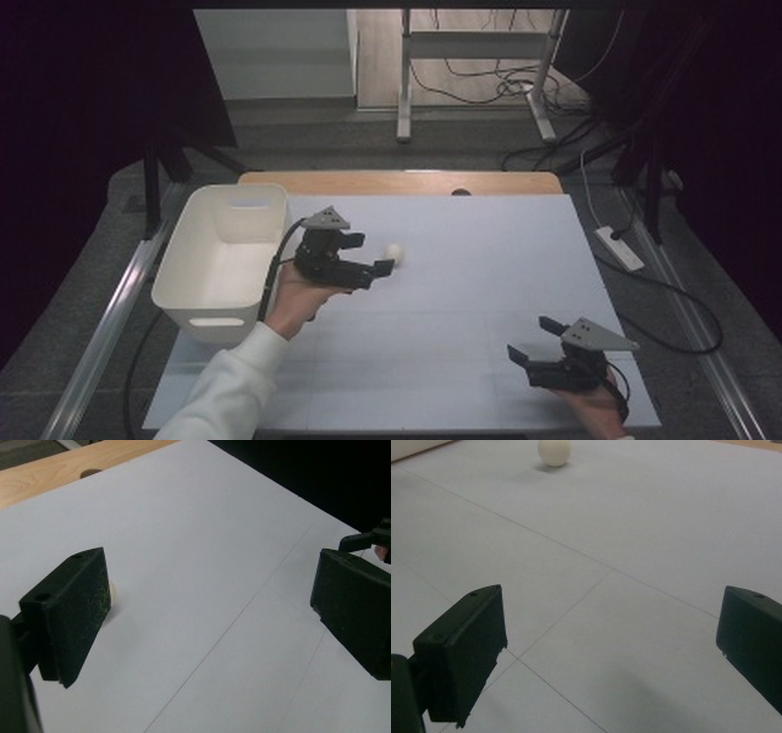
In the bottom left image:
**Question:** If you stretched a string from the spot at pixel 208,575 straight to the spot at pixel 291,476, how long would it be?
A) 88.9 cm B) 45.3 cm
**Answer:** A

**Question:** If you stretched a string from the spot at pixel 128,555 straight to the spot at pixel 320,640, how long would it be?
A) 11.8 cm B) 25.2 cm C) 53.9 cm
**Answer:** B

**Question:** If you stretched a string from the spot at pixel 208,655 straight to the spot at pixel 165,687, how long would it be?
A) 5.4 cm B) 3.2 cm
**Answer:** A

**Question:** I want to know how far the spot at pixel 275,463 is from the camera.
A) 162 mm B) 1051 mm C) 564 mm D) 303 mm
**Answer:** B

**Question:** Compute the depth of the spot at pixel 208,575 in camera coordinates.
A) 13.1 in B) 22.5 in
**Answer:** A

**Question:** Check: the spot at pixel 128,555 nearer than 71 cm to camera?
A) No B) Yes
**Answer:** B

